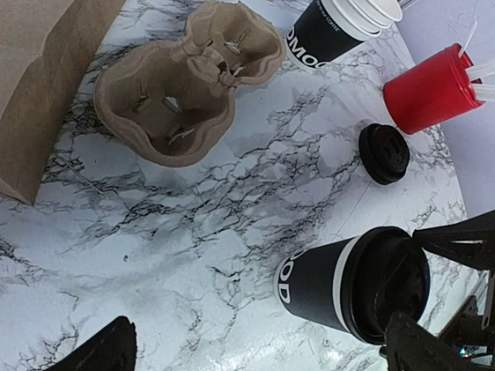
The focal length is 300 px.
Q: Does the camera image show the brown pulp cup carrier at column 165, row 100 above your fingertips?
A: Yes.
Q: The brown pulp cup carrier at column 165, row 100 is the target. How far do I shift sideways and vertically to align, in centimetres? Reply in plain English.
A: I'd say 8.8 centimetres to the left and 4.6 centimetres up.
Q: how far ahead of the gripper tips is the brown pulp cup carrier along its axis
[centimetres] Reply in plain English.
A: Approx. 20.6 centimetres.
